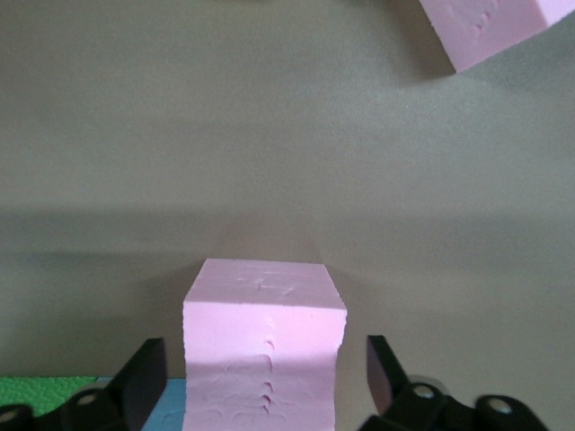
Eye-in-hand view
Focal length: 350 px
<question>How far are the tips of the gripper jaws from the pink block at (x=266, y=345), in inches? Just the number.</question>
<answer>1.5</answer>
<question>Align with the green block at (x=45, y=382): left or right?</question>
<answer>left</answer>
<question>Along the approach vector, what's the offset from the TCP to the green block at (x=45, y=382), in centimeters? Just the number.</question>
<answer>2.4</answer>
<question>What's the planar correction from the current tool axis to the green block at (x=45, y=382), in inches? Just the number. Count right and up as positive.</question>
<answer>(-4.9, -1.3)</answer>
